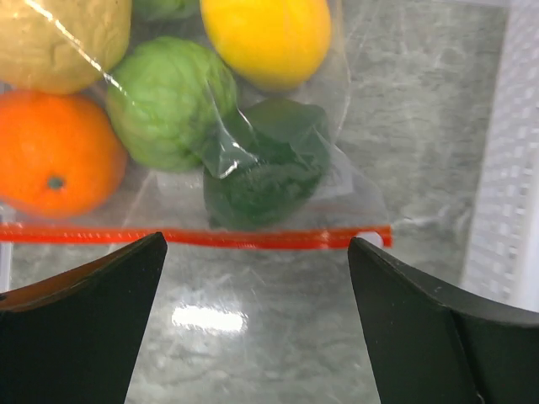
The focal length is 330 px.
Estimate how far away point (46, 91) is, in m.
0.159
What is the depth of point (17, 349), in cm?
6.4
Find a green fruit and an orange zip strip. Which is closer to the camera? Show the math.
Green fruit: pixel (171, 88), depth ≈ 16.2 cm
Orange zip strip: pixel (322, 239), depth ≈ 19.4 cm
Compare the depths: 16.2 < 19.4
Answer: green fruit
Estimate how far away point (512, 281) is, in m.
0.238
